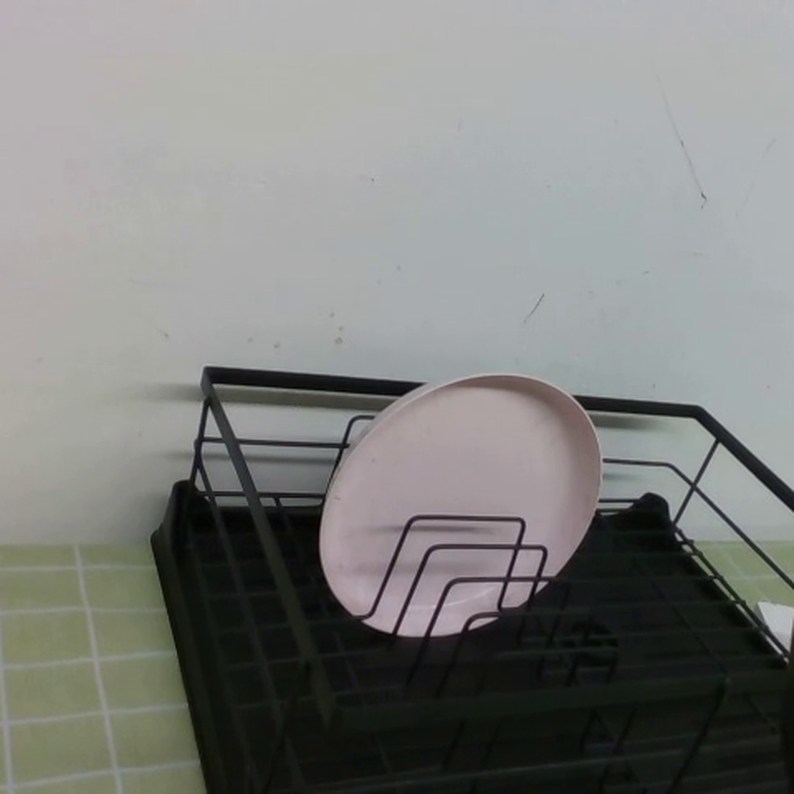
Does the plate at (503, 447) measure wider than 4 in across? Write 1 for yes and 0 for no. 1
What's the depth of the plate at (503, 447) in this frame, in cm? 62.4
